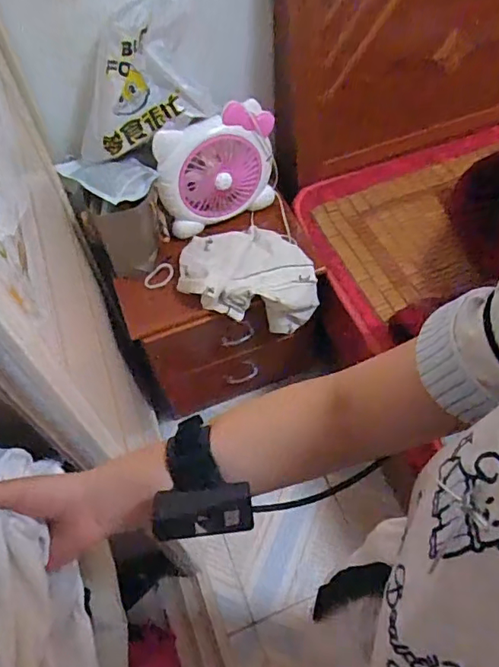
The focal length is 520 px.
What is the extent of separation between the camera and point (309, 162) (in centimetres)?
131.5

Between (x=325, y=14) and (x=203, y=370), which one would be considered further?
(x=203, y=370)

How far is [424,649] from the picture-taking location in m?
0.265

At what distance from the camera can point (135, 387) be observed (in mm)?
1358

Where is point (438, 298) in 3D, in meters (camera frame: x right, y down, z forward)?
(0.390, -0.073, 1.080)

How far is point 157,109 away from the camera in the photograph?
39.76 inches

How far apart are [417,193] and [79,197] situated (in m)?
0.789

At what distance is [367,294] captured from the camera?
1116mm

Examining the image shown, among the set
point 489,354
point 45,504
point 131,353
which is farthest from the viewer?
point 131,353

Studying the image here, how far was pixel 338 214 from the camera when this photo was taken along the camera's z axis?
1.228m

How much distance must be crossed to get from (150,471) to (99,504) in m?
0.047

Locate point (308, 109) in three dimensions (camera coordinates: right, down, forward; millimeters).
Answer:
(141, -535, 1253)

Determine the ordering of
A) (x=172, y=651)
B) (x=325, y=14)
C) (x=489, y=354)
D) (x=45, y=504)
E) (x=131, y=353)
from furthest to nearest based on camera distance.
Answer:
1. (x=131, y=353)
2. (x=172, y=651)
3. (x=325, y=14)
4. (x=45, y=504)
5. (x=489, y=354)

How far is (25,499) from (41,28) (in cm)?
81.0

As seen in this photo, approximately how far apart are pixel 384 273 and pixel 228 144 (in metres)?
0.430

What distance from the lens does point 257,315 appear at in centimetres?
114.0

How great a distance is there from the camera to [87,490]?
411 millimetres

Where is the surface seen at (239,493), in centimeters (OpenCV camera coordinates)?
(-0.7, 11.4, 37.6)

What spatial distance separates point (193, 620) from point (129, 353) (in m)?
0.630

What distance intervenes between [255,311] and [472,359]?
2.776 feet

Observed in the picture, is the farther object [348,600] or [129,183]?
[129,183]

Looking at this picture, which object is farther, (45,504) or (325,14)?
(325,14)

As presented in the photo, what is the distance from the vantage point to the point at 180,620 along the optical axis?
115.6 cm
